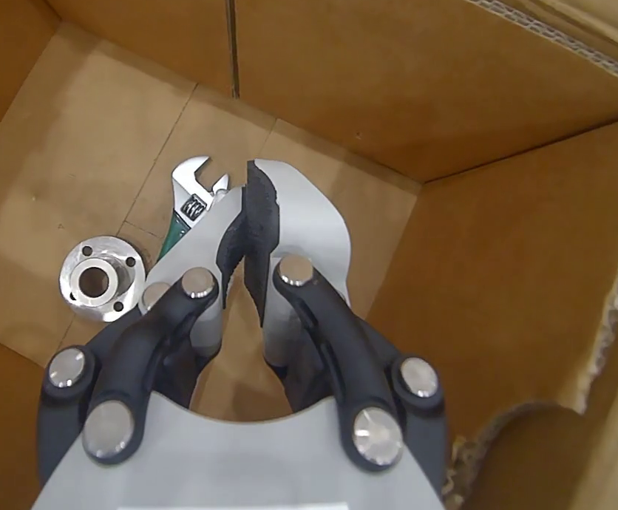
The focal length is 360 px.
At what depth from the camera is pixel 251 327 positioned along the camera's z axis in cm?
24.2

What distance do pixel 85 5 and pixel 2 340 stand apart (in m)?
0.225

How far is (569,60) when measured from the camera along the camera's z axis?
105mm

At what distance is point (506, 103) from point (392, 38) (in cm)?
5.0

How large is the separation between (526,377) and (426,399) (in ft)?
0.202

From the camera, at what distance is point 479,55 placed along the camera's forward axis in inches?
4.52

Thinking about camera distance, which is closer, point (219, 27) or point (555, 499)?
point (555, 499)

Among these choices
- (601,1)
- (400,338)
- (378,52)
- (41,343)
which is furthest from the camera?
(41,343)

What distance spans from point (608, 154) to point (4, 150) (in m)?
0.324

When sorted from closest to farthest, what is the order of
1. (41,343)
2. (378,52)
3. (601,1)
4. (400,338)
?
(601,1), (378,52), (400,338), (41,343)

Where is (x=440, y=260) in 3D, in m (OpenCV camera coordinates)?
(0.064, 0.003, 0.193)

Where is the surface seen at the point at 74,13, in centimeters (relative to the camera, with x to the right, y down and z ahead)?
(-15.4, -15.7, 18.8)

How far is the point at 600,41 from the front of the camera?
97 millimetres

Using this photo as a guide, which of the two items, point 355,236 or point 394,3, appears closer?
point 394,3

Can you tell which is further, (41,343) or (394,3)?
(41,343)

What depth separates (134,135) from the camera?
0.730 feet

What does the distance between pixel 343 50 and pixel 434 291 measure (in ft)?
0.394

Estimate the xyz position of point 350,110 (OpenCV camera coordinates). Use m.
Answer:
(0.021, -0.076, 0.186)

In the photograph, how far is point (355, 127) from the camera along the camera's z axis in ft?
0.668

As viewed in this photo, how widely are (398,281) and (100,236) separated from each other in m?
0.195

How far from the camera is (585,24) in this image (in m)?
0.094

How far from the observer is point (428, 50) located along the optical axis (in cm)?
12.1

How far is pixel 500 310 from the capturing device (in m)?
0.140
